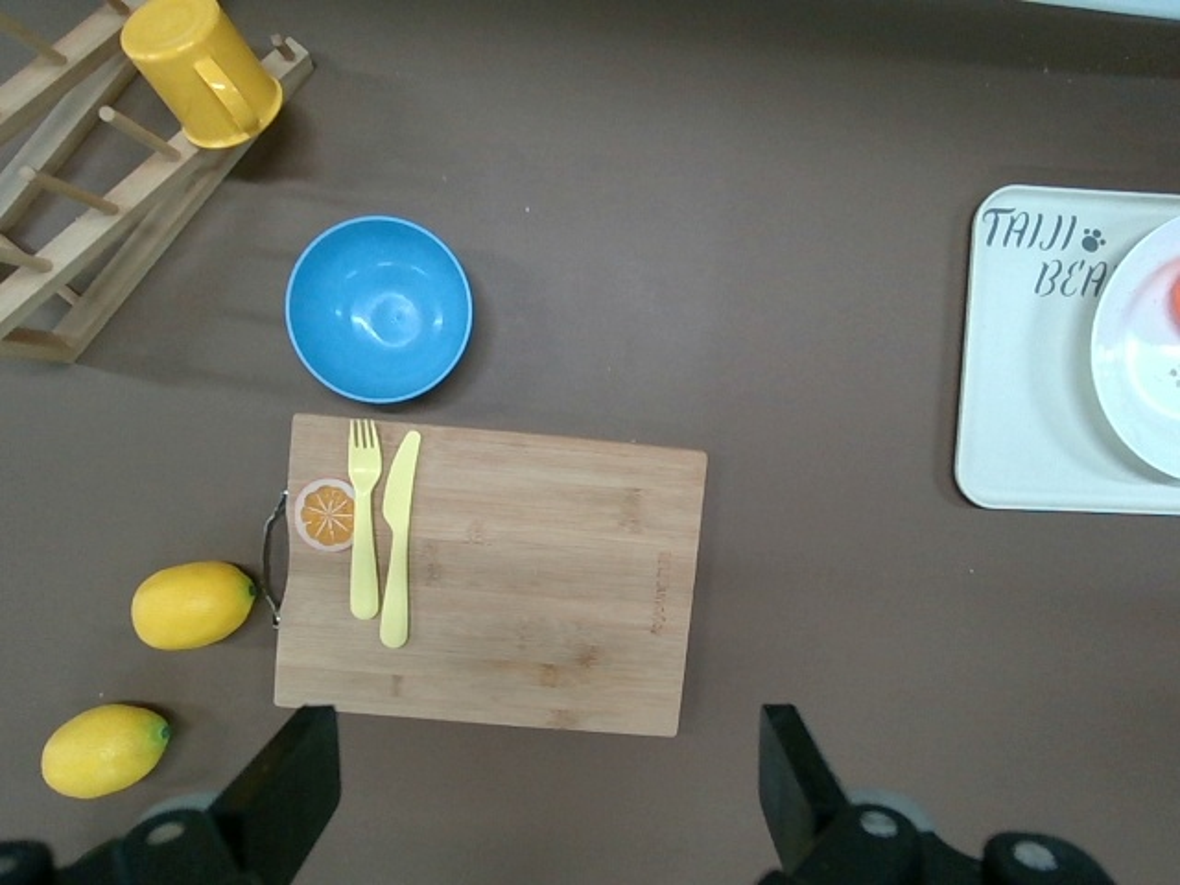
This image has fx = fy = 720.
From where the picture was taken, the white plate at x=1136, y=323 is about 0.59 m away.
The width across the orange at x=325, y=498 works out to 0.05 m.
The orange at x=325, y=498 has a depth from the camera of 0.56 m.
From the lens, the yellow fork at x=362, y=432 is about 0.56 m away.
